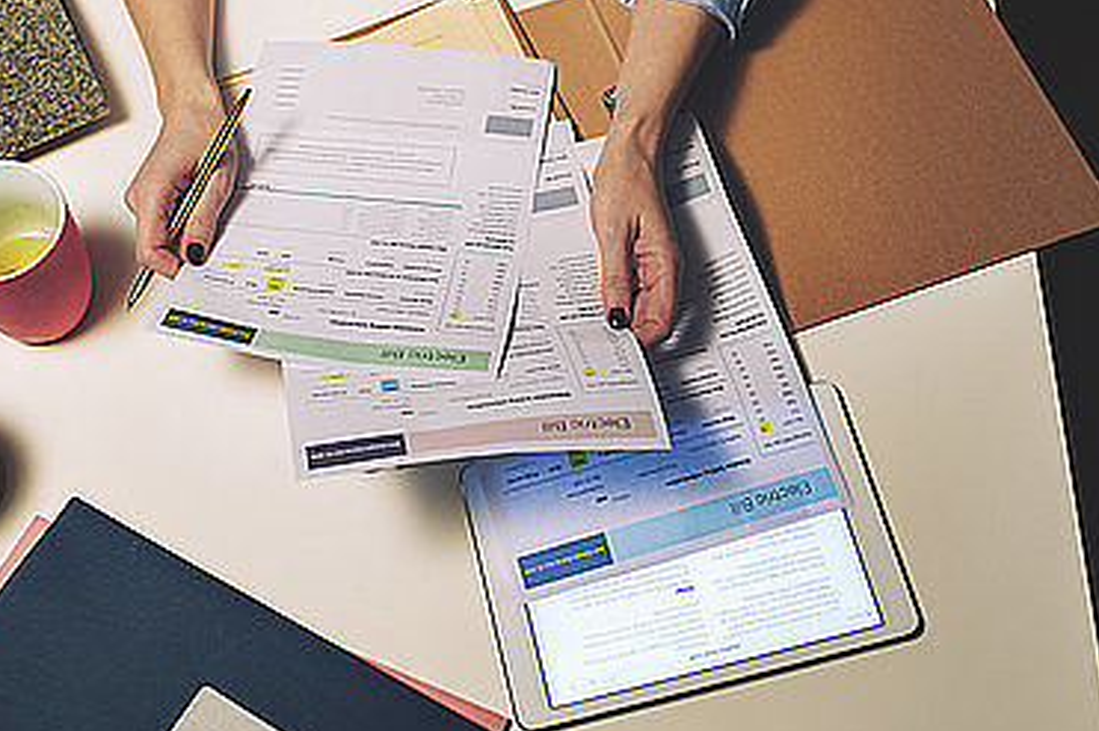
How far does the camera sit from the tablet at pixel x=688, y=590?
About 114.1 cm.
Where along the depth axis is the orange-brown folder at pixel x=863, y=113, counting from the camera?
The orange-brown folder at pixel x=863, y=113 sits about 130.4 cm away.
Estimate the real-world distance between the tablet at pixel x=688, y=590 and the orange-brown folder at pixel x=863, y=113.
Close to 34.2 cm.
